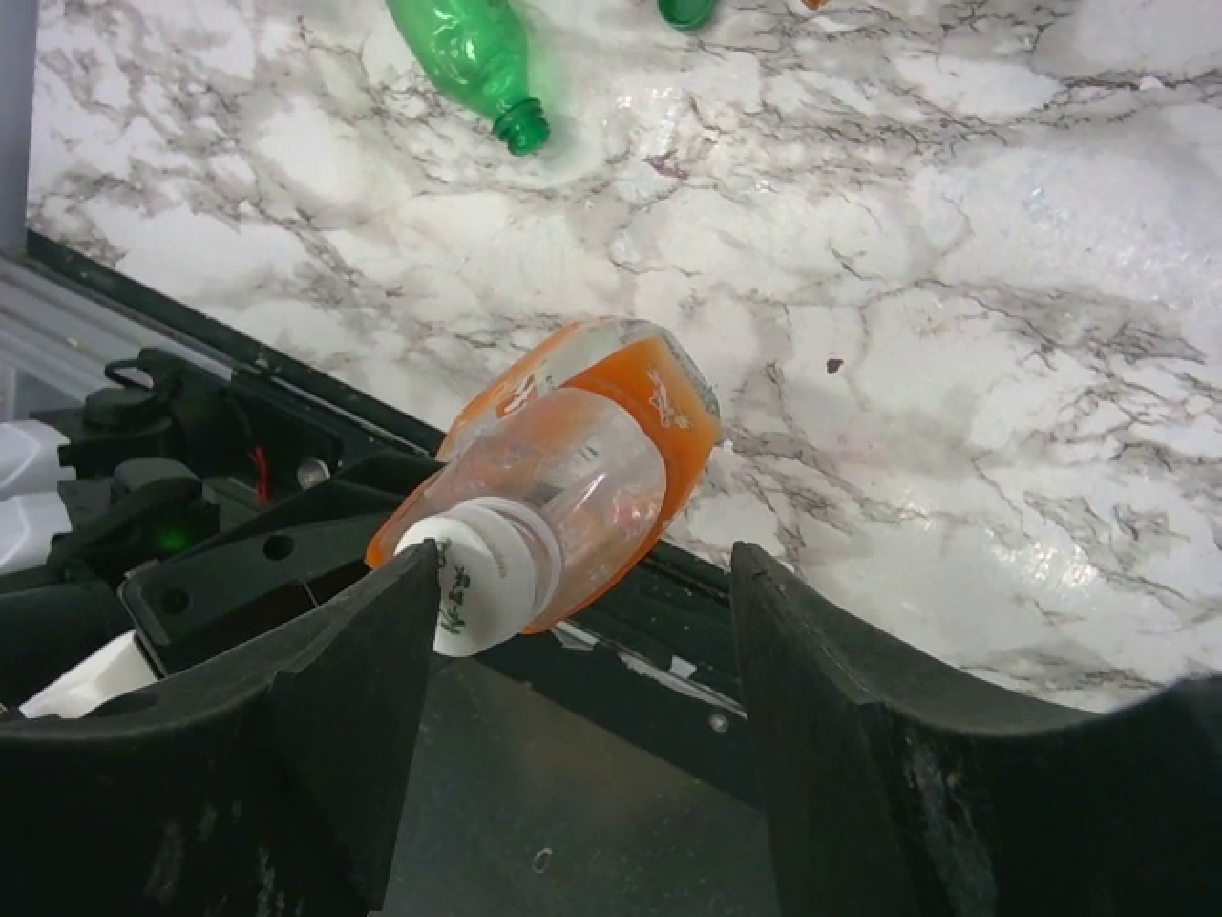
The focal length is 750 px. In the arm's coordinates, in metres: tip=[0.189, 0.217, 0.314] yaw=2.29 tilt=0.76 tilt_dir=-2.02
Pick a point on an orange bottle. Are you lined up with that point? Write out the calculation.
Orange bottle: at (562, 486)
Spot straight below the gripper: (674, 496)
Gap right in the picture ~ -0.022 m
Gap up in the picture ~ 0.007 m
Picture right, in the arm's axes = (cos(yaw), sin(yaw)) = (cos(2.29), sin(2.29)) = (-0.659, 0.752)
Picture up, in the arm's axes = (-sin(yaw), cos(yaw)) = (-0.752, -0.659)
Move = gap right * picture right + gap up * picture up = -0.022 * (-0.659, 0.752) + 0.007 * (-0.752, -0.659) = (0.009, -0.021) m
New position = tip + move = (0.189, 0.217) + (0.009, -0.021) = (0.198, 0.196) m
Length of the move = sqrt(0.009**2 + (-0.021)**2) = 0.023 m
Lined up (within 0.02 m)? 0.023 >= 0.02, so no
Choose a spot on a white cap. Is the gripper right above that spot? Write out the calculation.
White cap: at (489, 574)
Spot straight below the gripper: (674, 496)
Gap right in the picture ~ -0.019 m
Gap up in the picture ~ -0.002 m
Picture right, in the arm's axes = (cos(yaw), sin(yaw)) = (cos(2.29), sin(2.29)) = (-0.659, 0.752)
Picture up, in the arm's axes = (-sin(yaw), cos(yaw)) = (-0.752, -0.659)
Move = gap right * picture right + gap up * picture up = -0.019 * (-0.659, 0.752) + (-0.002) * (-0.752, -0.659) = (0.014, -0.013) m
New position = tip + move = (0.189, 0.217) + (0.014, -0.013) = (0.203, 0.204) m
Length of the move = sqrt(0.014**2 + (-0.013)**2) = 0.019 m
Lined up (within 0.02 m)? 0.019 < 0.02, so yes
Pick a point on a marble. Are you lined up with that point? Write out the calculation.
Marble: at (923, 224)
Spot straight below the gripper: (674, 496)
Gap right in the picture ~ 0.062 m
Gap up in the picture ~ 0.094 m
Picture right, in the arm's axes = (cos(yaw), sin(yaw)) = (cos(2.29), sin(2.29)) = (-0.659, 0.752)
Picture up, in the arm's axes = (-sin(yaw), cos(yaw)) = (-0.752, -0.659)
Move = gap right * picture right + gap up * picture up = 0.062 * (-0.659, 0.752) + 0.094 * (-0.752, -0.659) = (-0.112, -0.015) m
New position = tip + move = (0.189, 0.217) + (-0.112, -0.015) = (0.077, 0.202) m
Length of the move = sqrt((-0.112)**2 + (-0.015)**2) = 0.113 m
Lined up (within 0.02 m)? 0.113 >= 0.02, so no
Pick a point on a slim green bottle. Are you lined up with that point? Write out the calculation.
Slim green bottle: at (468, 42)
Spot straight below the gripper: (674, 496)
Gap right in the picture ~ -0.168 m
Gap up in the picture ~ 0.196 m
Picture right, in the arm's axes = (cos(yaw), sin(yaw)) = (cos(2.29), sin(2.29)) = (-0.659, 0.752)
Picture up, in the arm's axes = (-sin(yaw), cos(yaw)) = (-0.752, -0.659)
Move = gap right * picture right + gap up * picture up = -0.168 * (-0.659, 0.752) + 0.196 * (-0.752, -0.659) = (-0.037, -0.256) m
New position = tip + move = (0.189, 0.217) + (-0.037, -0.256) = (0.152, -0.039) m
Length of the move = sqrt((-0.037)**2 + (-0.256)**2) = 0.259 m
Lined up (within 0.02 m)? 0.259 >= 0.02, so no
